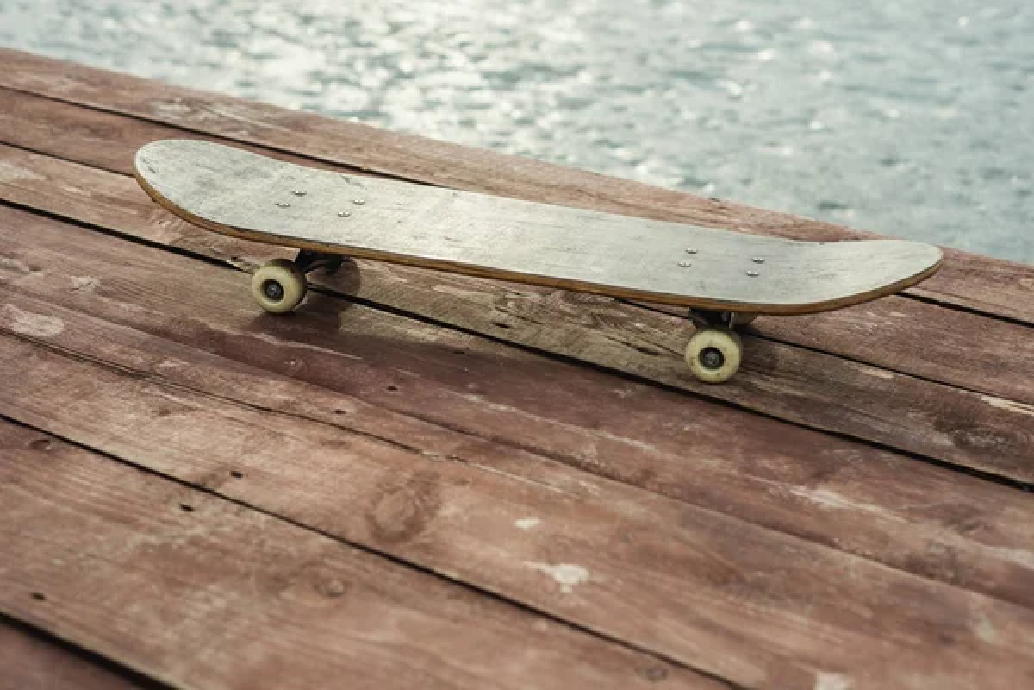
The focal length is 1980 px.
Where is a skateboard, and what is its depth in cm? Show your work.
Pixel: (521, 244)
Edges: (142, 181), (934, 271)
Apparent size = √((934 - 142)² + (271 - 181)²) = 797 px
Real size ≈ 77.0 cm
Distance = focal length × real size / apparent size = 1980 × 77.0 / 797 = 191.3 cm
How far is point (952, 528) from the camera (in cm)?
166.5
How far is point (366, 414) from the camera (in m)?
1.795
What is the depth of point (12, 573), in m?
1.588
